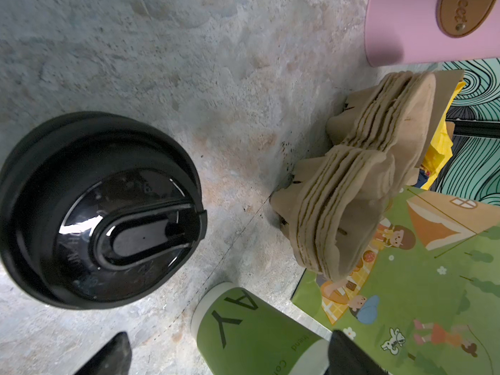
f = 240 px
Operator: After mirroring the image top-to-bottom, is the black sip lid on the left or right side?
Robot: left
Operator: After a quarter turn to the left, which edge would the black sip lid be closer to, the top or bottom?
Robot: bottom
Operator: If you swept your eyes up from the bottom edge of the picture, which of the green cup or the black sip lid would you come to first?
Robot: the green cup
Operator: If this photo were converted to a disparity image with closer points shown lighter, which would be lighter, the green cup or the black sip lid?
Robot: the black sip lid
